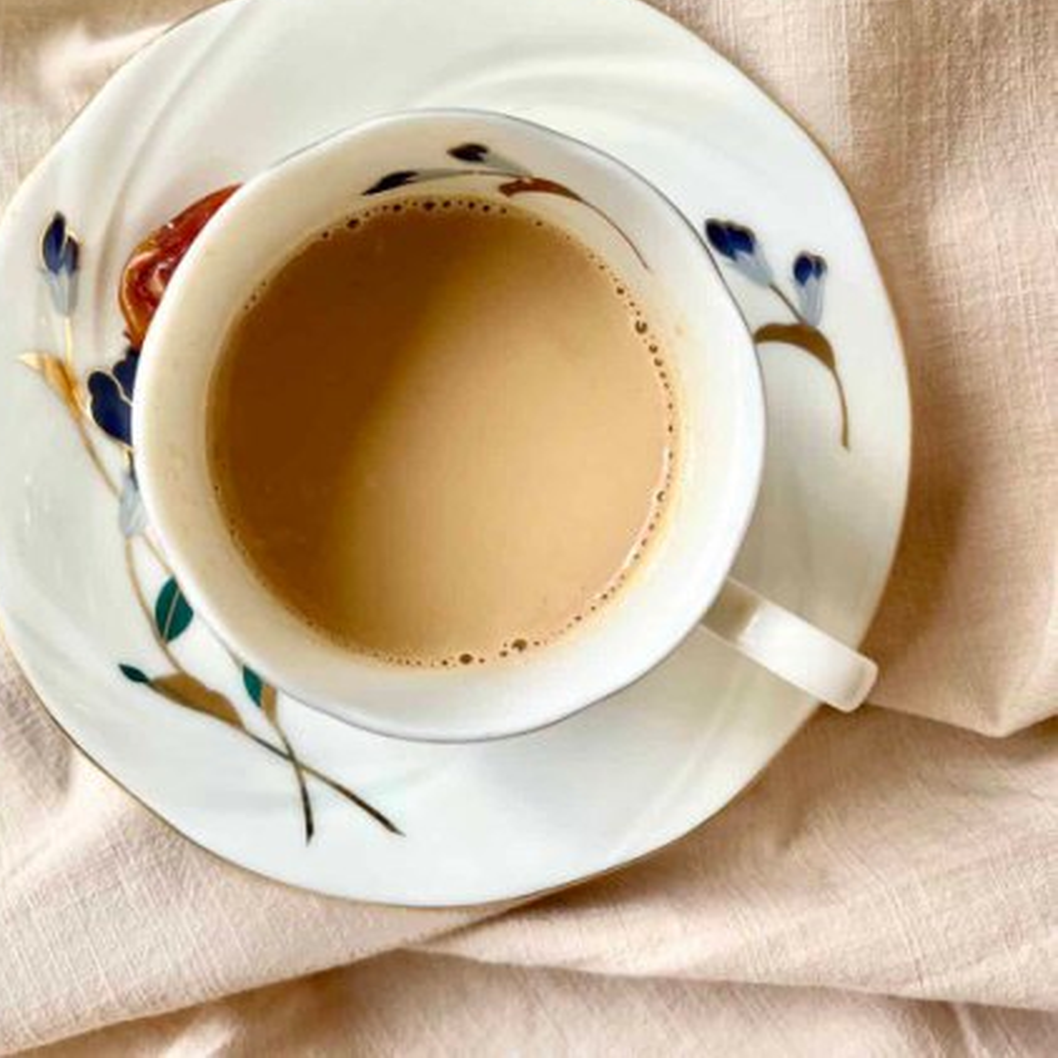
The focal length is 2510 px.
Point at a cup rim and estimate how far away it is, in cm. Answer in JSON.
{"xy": [204, 597], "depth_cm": 35.3}
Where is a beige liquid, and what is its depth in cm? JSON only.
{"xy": [439, 429], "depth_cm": 39.4}
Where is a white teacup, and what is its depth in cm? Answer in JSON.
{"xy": [703, 437], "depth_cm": 37.7}
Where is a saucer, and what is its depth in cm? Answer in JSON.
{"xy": [124, 577], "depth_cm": 38.1}
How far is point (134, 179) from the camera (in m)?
0.376
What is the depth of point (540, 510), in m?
0.394
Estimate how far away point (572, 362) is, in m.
0.396
